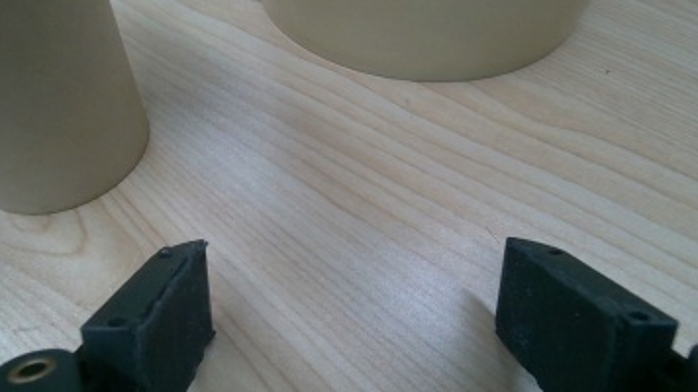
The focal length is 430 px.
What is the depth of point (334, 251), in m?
0.114
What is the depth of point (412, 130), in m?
0.136
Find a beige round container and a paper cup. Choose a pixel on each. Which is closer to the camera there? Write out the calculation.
Beige round container: pixel (424, 34), depth ≈ 13.1 cm
Paper cup: pixel (22, 97), depth ≈ 8.9 cm
Comparison: 8.9 < 13.1
Closer: paper cup
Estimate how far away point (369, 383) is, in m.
0.097
